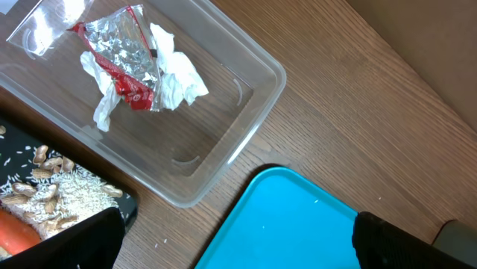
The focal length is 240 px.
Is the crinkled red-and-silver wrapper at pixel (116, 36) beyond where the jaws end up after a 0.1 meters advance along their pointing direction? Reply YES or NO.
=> YES
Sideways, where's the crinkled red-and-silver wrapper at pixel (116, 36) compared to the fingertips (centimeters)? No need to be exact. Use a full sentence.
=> For the fingers to line up with the crinkled red-and-silver wrapper at pixel (116, 36), the hand should shift 14 centimeters left.
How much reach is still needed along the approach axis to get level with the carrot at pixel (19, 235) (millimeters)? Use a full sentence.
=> The forward distance from the fingertips along the gripper's axis to the carrot at pixel (19, 235) is 131 millimeters.
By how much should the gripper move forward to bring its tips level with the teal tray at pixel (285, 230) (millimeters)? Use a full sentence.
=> In the gripper's forward direction, the gap from the tips to the teal tray at pixel (285, 230) measures 194 millimeters.
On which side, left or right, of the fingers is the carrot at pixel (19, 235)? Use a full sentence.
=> In this image, the carrot at pixel (19, 235) sits on the gripper's left.
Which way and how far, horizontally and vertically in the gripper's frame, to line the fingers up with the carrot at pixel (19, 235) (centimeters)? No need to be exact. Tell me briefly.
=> You'd move 26 centimeters left and 16 centimeters down.
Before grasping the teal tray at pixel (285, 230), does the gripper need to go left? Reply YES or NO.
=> NO
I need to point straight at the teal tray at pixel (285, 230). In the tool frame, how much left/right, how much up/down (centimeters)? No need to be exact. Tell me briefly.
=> The gripper should go 7 centimeters right and 22 centimeters down.
